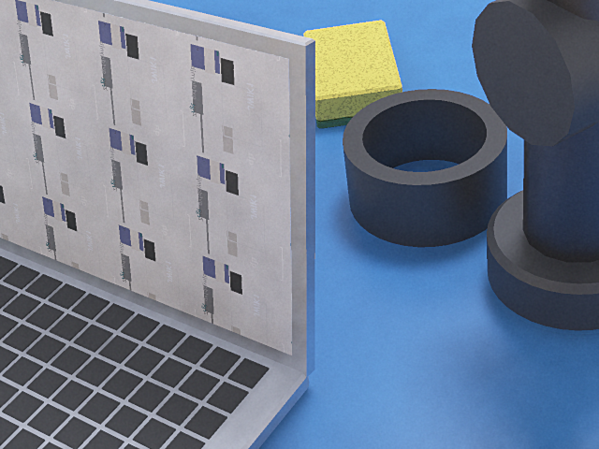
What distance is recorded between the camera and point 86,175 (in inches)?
24.55

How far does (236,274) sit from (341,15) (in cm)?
38.0

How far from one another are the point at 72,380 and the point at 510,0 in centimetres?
30.3

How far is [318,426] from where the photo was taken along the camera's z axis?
58.1cm

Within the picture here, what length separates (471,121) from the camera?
0.705 meters

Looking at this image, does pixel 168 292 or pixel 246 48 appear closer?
pixel 246 48

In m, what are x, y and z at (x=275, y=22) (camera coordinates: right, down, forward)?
(-0.019, -0.164, 0.910)

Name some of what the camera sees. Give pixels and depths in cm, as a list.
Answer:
- sponge (352, 70): 79.0 cm

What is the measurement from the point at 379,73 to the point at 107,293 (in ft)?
0.841

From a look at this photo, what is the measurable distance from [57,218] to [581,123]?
0.308 metres

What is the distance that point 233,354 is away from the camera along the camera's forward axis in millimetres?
607

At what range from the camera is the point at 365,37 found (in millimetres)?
823

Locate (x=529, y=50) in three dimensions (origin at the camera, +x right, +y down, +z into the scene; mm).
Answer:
(107, -81, 519)

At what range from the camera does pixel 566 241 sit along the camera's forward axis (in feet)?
1.946

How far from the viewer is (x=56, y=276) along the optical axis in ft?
2.218

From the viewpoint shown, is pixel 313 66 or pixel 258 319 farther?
pixel 258 319

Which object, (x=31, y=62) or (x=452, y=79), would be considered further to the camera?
(x=452, y=79)

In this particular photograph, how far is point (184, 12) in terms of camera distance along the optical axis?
21.06 inches
